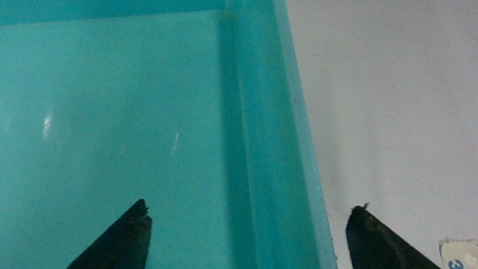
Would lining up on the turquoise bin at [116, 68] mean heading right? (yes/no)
No
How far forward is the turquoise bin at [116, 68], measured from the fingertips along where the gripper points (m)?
Approx. 0.131 meters
